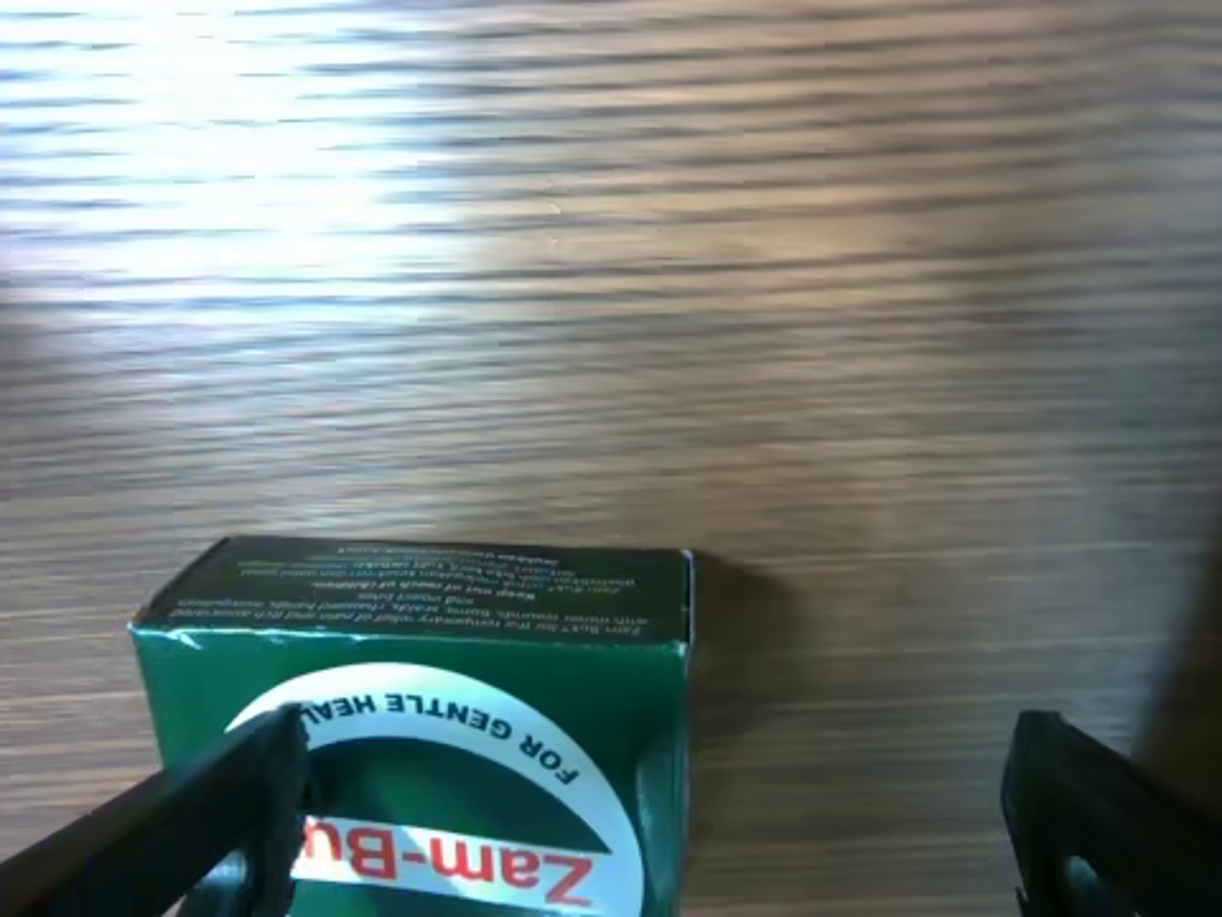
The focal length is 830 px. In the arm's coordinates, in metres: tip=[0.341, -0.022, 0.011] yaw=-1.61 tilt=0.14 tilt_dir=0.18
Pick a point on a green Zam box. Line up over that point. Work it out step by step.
Green Zam box: at (477, 663)
Spot straight below the gripper: (656, 750)
Gap right in the image: about -0.020 m
Gap up in the image: about 0.010 m
Image right, in the arm's axes = (cos(yaw), sin(yaw)) = (cos(-1.61), sin(-1.61)) = (-0.039, -0.999)
Image up, in the arm's axes = (-sin(yaw), cos(yaw)) = (0.999, -0.039)
Move = gap right * image right + gap up * image up = -0.020 * (-0.039, -0.999) + 0.010 * (0.999, -0.039) = (0.011, 0.020) m
New position = tip + move = (0.341, -0.022) + (0.011, 0.020) = (0.352, -0.002) m
Distance to move = sqrt(0.011^2 + 0.020^2) = 0.023 m
Lined up before the move (within 0.02 m)? 0.023 >= 0.02, so no
